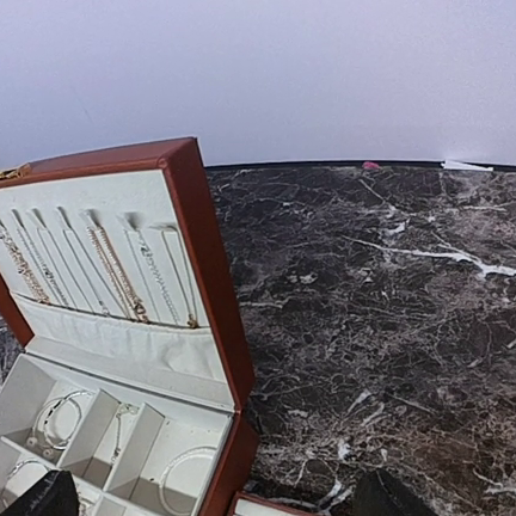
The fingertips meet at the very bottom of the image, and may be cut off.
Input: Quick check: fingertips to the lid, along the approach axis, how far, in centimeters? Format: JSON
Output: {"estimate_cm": 17.0}
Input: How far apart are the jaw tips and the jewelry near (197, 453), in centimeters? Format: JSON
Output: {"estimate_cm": 22.7}
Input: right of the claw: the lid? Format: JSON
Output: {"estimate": false}
